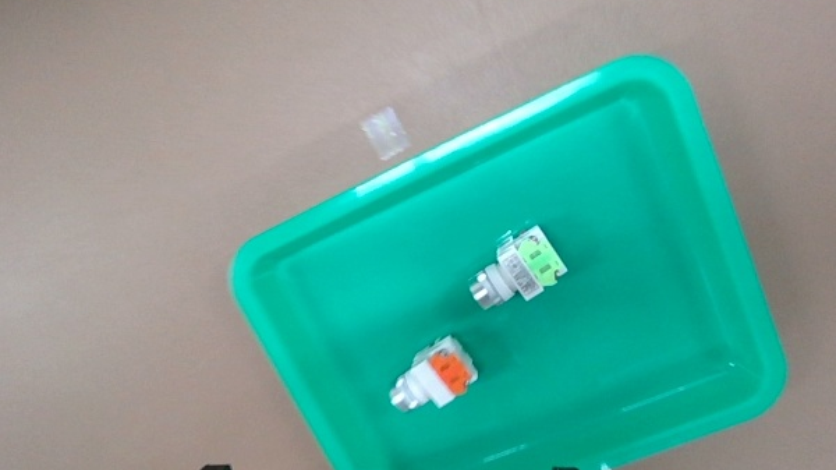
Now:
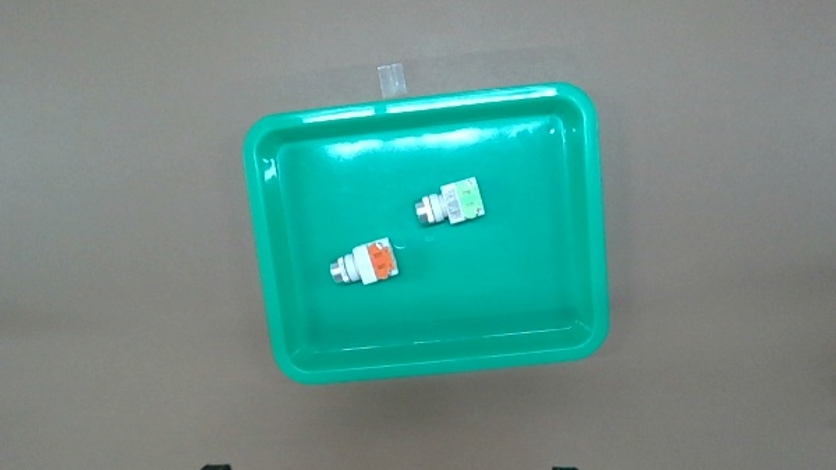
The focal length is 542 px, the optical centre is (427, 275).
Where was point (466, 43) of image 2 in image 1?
[467, 47]
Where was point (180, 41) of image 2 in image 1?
[115, 179]
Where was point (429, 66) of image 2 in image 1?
[429, 96]
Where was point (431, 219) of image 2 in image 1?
[496, 301]
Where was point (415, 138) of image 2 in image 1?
[444, 197]
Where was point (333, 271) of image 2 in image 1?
[395, 399]
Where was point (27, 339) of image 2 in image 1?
out of view
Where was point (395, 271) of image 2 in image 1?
[473, 378]
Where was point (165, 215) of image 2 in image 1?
[181, 385]
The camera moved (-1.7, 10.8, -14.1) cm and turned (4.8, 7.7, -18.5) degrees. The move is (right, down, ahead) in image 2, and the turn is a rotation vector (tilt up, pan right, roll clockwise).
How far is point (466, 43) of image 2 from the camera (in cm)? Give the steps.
Same point in image 1: (467, 47)
Lens distortion: small
Without the rotation = (467, 47) rotated by (-4.8, -7.7, 18.5) degrees = (456, 112)
Disparity in y = 112 - 43 = 69 px
Pixels from centre = 112 - 275 = -163 px
Depth = (focal length * move down - pixels from centre * move ahead) / disparity = (542 * 10.8 - (-163) * (-14.1)) / 69 = (5853.6 - 2298.3) / 69 = 3555.3 / 69 = 51.5 cm
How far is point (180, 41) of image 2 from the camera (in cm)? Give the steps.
Same point in image 1: (115, 179)
Lens distortion: small
Without the rotation = (115, 179) rotated by (-4.8, -7.7, 18.5) degrees = (63, 106)
Disparity in x = 63 - 180 = -117 px
Pixels from centre = 63 - 427 = -364 px
Depth = (focal length * move right - pixels from centre * move ahead) / disparity = (542 * (-1.7) - (-364) * (-14.1)) / (-117) = (-921.4 - 5132.4) / (-117) = -6053.8 / (-117) = 51.7 cm
